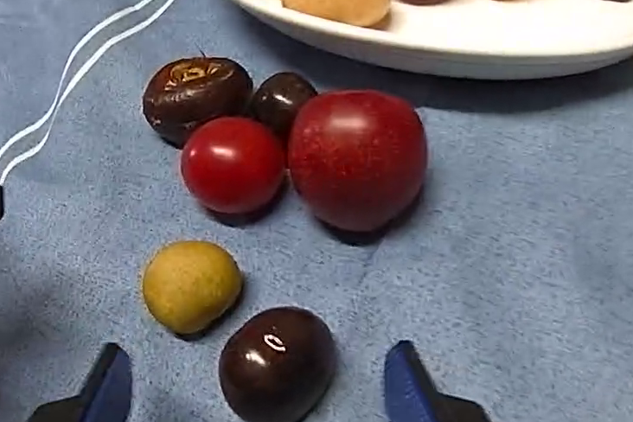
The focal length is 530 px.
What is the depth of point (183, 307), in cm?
14.2
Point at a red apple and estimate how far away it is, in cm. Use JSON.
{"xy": [355, 150], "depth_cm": 14.0}
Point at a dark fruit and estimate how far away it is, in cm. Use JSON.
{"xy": [278, 361], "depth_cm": 11.9}
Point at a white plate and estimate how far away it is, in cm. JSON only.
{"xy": [553, 29], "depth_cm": 19.6}
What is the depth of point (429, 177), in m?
0.167
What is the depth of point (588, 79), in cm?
17.5
